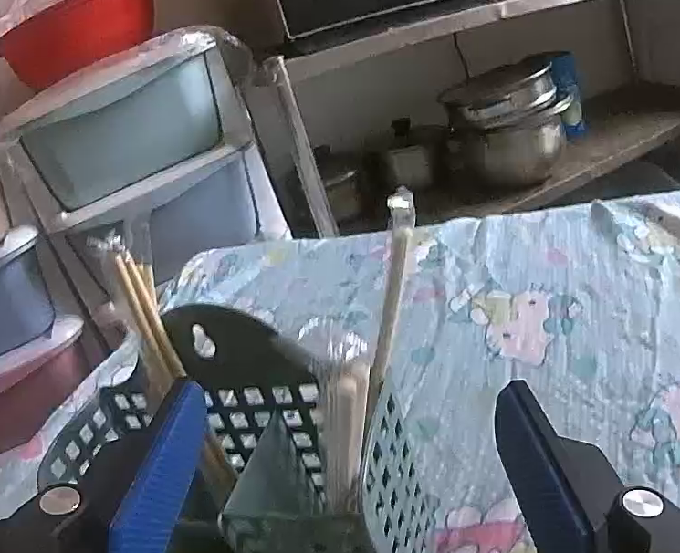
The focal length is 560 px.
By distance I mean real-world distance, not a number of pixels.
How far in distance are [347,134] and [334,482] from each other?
1.061 m

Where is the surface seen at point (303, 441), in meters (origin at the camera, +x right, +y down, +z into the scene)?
(-0.018, 0.080, 0.265)

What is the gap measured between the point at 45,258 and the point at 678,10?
1568mm

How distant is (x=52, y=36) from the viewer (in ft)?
2.171

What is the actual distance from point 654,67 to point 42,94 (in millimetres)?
1521

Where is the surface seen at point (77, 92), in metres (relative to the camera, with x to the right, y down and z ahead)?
(-0.347, -0.238, 0.652)

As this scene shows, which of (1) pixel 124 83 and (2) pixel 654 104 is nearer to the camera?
(1) pixel 124 83

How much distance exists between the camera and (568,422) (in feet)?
1.035

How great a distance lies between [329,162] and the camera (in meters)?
1.099

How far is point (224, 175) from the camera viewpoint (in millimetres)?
792

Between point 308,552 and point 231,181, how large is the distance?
667mm

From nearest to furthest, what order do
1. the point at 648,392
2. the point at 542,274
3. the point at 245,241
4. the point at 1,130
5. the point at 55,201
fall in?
the point at 648,392 → the point at 542,274 → the point at 1,130 → the point at 55,201 → the point at 245,241

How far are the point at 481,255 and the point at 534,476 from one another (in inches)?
17.92

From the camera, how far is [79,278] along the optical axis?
809 millimetres

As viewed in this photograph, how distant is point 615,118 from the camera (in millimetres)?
1200

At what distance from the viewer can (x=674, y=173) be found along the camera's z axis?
1.219 meters

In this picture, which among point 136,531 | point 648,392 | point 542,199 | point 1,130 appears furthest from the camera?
point 542,199

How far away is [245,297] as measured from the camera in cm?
61.3

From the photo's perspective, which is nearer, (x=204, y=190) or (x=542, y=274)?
(x=542, y=274)

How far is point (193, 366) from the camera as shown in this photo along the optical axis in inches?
10.30

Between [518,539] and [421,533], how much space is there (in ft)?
0.183

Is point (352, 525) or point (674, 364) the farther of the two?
point (674, 364)

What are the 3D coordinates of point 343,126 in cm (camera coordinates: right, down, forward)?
(0.7, -31.8, 116.3)
